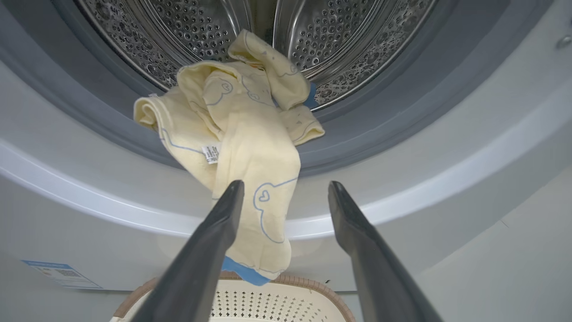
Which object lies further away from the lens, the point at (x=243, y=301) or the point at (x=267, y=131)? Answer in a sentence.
Between the point at (x=243, y=301) and the point at (x=267, y=131), the greater distance from the camera belongs to the point at (x=243, y=301).
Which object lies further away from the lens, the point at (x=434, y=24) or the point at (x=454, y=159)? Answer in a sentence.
Between the point at (x=434, y=24) and the point at (x=454, y=159), the greater distance from the camera belongs to the point at (x=454, y=159).
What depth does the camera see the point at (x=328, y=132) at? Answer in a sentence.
Seen from the camera, the point at (x=328, y=132) lies at a depth of 18.9 cm.
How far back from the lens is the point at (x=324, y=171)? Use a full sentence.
The camera's distance to the point at (x=324, y=171) comes out to 19.2 cm.
